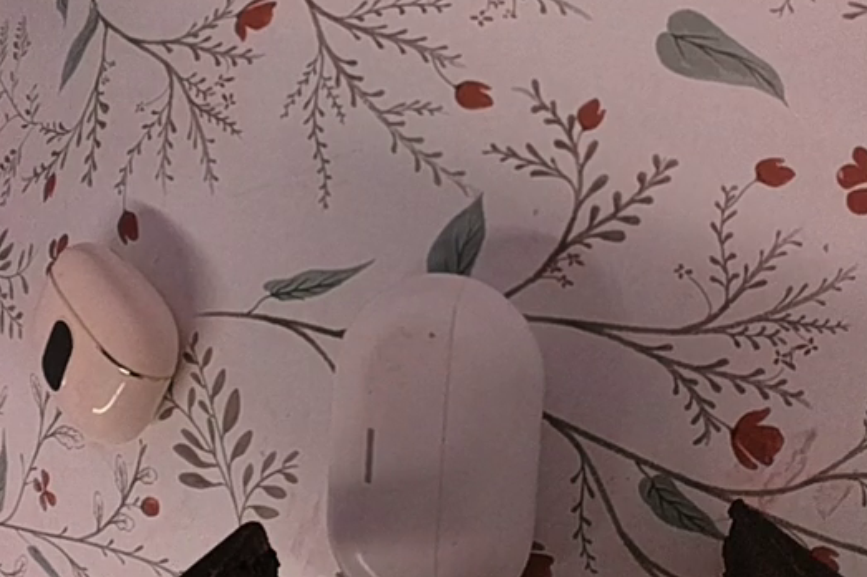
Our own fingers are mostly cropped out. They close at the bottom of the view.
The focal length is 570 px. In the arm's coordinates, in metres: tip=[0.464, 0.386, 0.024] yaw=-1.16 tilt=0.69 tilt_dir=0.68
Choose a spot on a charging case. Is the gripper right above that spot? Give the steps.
Charging case: at (436, 451)
Spot straight below the gripper: (500, 555)
Error right in the picture ~ -0.009 m
Error up in the picture ~ 0.020 m
Picture right, in the arm's axes = (cos(yaw), sin(yaw)) = (cos(-1.16), sin(-1.16)) = (0.399, -0.917)
Picture up, in the arm's axes = (-sin(yaw), cos(yaw)) = (0.917, 0.399)
Move = error right * picture right + error up * picture up = -0.009 * (0.399, -0.917) + 0.020 * (0.917, 0.399) = (0.015, 0.016) m
Target = tip + move = (0.464, 0.386) + (0.015, 0.016) = (0.479, 0.402) m
Distance to move = sqrt(0.015**2 + 0.016**2) = 0.022 m
Lined up (within 0.02 m)? 0.022 >= 0.02, so no
